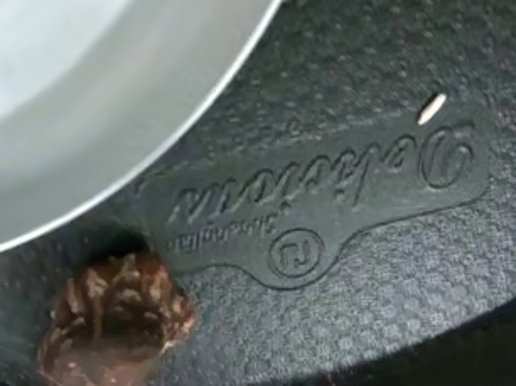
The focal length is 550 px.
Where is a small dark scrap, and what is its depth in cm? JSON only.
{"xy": [123, 310], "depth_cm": 12.7}
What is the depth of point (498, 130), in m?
0.131
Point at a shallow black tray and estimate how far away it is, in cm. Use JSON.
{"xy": [439, 268], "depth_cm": 14.6}
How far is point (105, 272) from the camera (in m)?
0.129
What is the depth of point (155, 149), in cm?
10.7
